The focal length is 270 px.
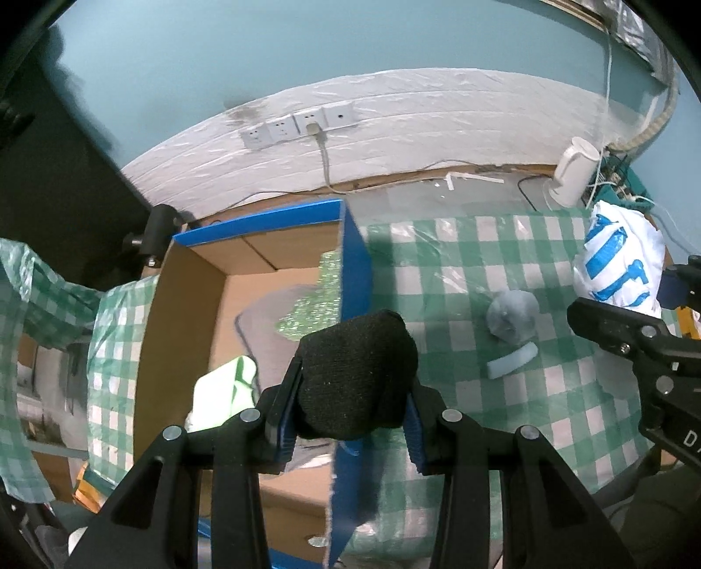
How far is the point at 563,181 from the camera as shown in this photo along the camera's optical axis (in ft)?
2.075

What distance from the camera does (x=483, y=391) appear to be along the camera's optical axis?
0.251m

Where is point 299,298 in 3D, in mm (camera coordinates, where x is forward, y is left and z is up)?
(299, 55, -4)

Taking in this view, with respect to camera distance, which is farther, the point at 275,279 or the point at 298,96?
the point at 298,96

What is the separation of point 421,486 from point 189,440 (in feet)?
0.778

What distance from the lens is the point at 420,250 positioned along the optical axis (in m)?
0.319

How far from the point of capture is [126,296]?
1.287ft

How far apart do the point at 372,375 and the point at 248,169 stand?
879 millimetres

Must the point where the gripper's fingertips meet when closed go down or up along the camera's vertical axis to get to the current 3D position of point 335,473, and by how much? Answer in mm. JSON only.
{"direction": "down", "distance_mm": 73}

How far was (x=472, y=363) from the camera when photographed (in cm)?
26.5

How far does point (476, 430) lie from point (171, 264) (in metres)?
0.330

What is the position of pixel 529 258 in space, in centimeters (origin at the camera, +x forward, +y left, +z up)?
(29.8, -24.2, 4.9)

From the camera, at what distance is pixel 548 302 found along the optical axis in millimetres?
277

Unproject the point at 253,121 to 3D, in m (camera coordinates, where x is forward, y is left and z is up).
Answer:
(0.613, 0.272, 0.495)

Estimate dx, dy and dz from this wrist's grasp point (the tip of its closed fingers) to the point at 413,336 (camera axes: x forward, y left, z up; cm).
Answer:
(15.0, -7.0, -1.0)

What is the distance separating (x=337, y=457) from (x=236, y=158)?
86.4 cm

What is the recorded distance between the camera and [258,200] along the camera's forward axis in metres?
0.902

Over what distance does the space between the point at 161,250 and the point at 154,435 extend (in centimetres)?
74.5

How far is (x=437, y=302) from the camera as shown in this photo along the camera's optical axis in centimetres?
29.5

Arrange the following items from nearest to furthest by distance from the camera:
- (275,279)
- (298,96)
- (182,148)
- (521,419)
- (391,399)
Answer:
1. (391,399)
2. (521,419)
3. (275,279)
4. (298,96)
5. (182,148)

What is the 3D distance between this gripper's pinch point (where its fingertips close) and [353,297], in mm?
88

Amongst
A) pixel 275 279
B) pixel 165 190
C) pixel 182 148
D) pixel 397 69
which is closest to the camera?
pixel 275 279

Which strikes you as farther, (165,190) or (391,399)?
(165,190)

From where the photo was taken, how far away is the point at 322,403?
8.8cm

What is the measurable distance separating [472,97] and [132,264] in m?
1.233

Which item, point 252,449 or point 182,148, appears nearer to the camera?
point 252,449

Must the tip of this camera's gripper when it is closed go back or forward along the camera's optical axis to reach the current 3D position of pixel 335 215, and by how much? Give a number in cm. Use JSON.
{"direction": "forward", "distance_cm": 9.4}
